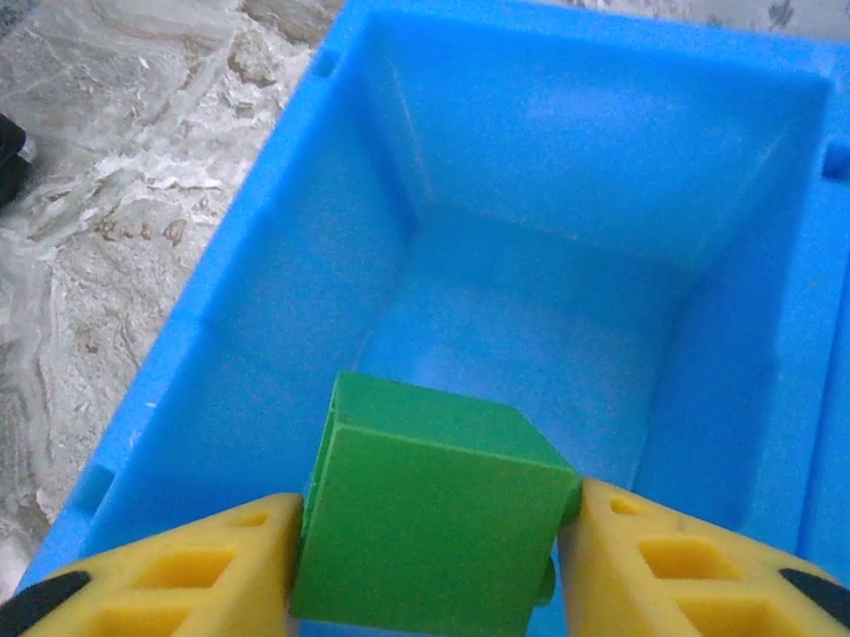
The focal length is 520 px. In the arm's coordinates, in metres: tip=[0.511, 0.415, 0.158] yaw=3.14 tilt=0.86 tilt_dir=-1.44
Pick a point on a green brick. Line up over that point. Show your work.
Green brick: at (432, 531)
Where the gripper would land: (432, 515)
Offset right in the picture ~ 0.002 m
Offset up in the picture ~ -0.003 m
Picture right, in the arm's axes = (cos(yaw), sin(yaw)) = (cos(3.14), sin(3.14)) = (-1.000, 0.002)
Picture up, in the arm's axes = (-sin(yaw), cos(yaw)) = (-0.002, -1.000)
Move = offset right * picture right + offset up * picture up = 0.002 * (-1.000, 0.002) + (-0.003) * (-0.002, -1.000) = (-0.002, 0.003) m
New position = tip + move = (0.511, 0.415) + (-0.002, 0.003) = (0.509, 0.418) m
Length of the move = sqrt((-0.002)**2 + 0.003**2) = 0.004 m
Already lined up (within 0.02 m)? 0.004 < 0.02, so yes
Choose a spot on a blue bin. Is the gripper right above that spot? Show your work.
Blue bin: at (266, 266)
Where the gripper would land: (432, 515)
Offset right in the picture ~ -0.053 m
Offset up in the picture ~ 0.072 m
Picture right, in the arm's axes = (cos(yaw), sin(yaw)) = (cos(3.14), sin(3.14)) = (-1.000, 0.002)
Picture up, in the arm's axes = (-sin(yaw), cos(yaw)) = (-0.002, -1.000)
Move = offset right * picture right + offset up * picture up = -0.053 * (-1.000, 0.002) + 0.072 * (-0.002, -1.000) = (0.053, -0.072) m
New position = tip + move = (0.511, 0.415) + (0.053, -0.072) = (0.564, 0.343) m
Length of the move = sqrt(0.053**2 + (-0.072)**2) = 0.089 m
Lined up (within 0.02 m)? 0.089 >= 0.02, so no
